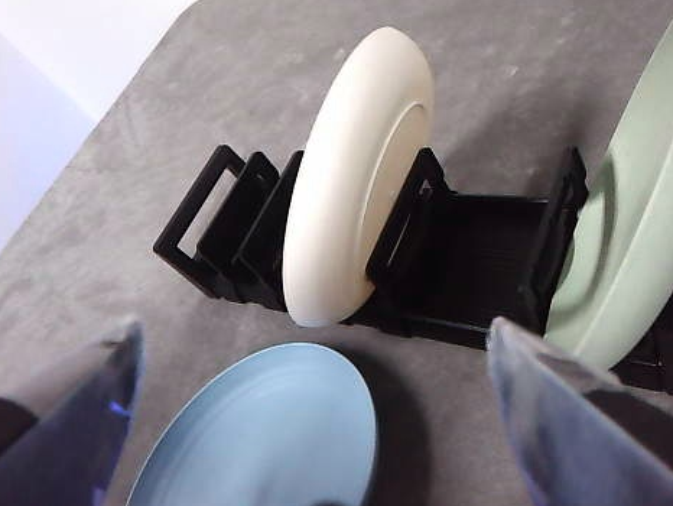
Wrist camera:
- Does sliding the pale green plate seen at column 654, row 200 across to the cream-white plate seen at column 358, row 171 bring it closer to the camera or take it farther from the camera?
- Farther
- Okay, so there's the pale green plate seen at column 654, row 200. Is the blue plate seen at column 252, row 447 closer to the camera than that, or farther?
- Farther
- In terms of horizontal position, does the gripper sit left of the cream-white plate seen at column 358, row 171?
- Yes
